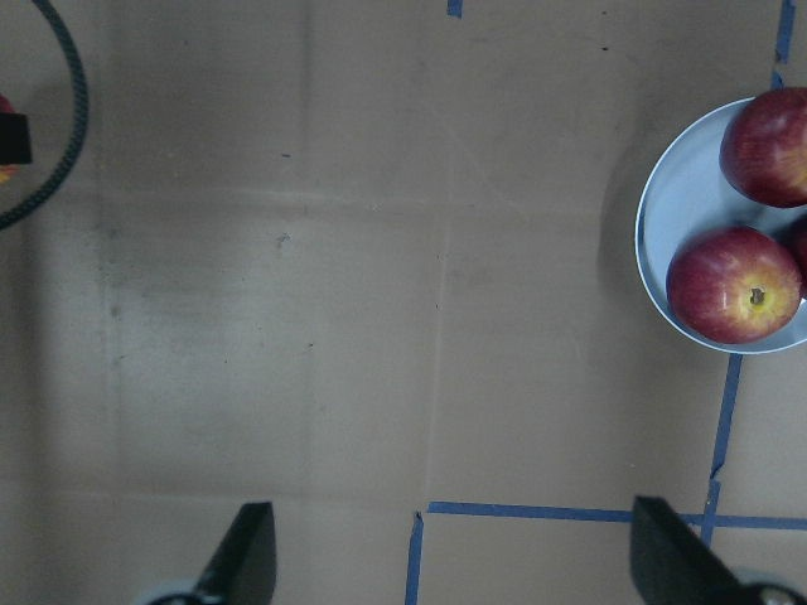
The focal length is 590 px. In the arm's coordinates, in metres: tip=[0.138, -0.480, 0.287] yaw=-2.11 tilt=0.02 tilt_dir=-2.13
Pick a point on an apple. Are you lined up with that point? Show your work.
Apple: at (733, 277)
Where the gripper would land: (419, 341)
Error right in the picture ≈ 0.199 m
Error up in the picture ≈ 0.047 m
Picture right, in the arm's axes = (cos(yaw), sin(yaw)) = (cos(-2.11), sin(-2.11)) = (-0.513, -0.858)
Picture up, in the arm's axes = (-sin(yaw), cos(yaw)) = (0.858, -0.513)
Move = error right · picture right + error up · picture up = 0.199 · (-0.513, -0.858) + 0.047 · (0.858, -0.513) = (-0.062, -0.195) m
Target = tip + move = (0.138, -0.480) + (-0.062, -0.195) = (0.076, -0.675) m
Length of the move = √((-0.062)² + (-0.195)²) = 0.205 m
Lined up (within 0.02 m)? 0.205 ≥ 0.02, so no
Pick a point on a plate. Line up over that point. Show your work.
Plate: at (687, 201)
Where the gripper would land: (419, 341)
Error right in the picture ≈ 0.197 m
Error up in the picture ≈ 0.099 m
Picture right, in the arm's axes = (cos(yaw), sin(yaw)) = (cos(-2.11), sin(-2.11)) = (-0.513, -0.858)
Picture up, in the arm's axes = (-sin(yaw), cos(yaw)) = (0.858, -0.513)
Move = error right · picture right + error up · picture up = 0.197 · (-0.513, -0.858) + 0.099 · (0.858, -0.513) = (-0.016, -0.220) m
Target = tip + move = (0.138, -0.480) + (-0.016, -0.220) = (0.122, -0.700) m
Length of the move = √((-0.016)² + (-0.220)²) = 0.221 m
Already lined up (within 0.02 m)? 0.221 ≥ 0.02, so no
